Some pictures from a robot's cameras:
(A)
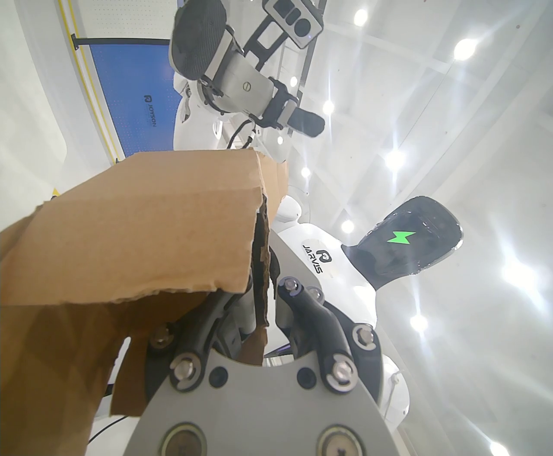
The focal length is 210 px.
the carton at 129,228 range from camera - 0.08 metres.
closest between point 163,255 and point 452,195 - Point 163,255.
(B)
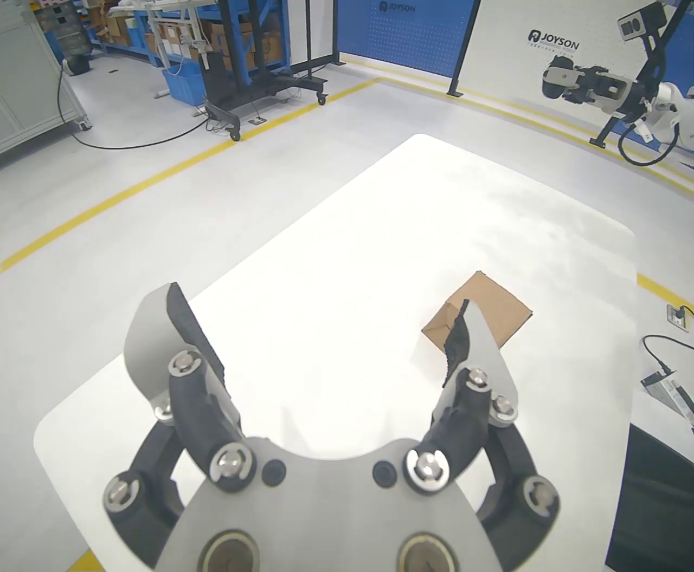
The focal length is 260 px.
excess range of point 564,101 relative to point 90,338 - 1.13 metres.
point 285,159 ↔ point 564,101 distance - 2.55 metres.
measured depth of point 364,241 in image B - 0.47 metres.
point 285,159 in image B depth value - 1.76 metres.
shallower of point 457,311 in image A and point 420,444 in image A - Point 457,311 in image A.
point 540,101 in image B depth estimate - 2.22 metres.
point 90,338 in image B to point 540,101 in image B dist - 3.70 metres.
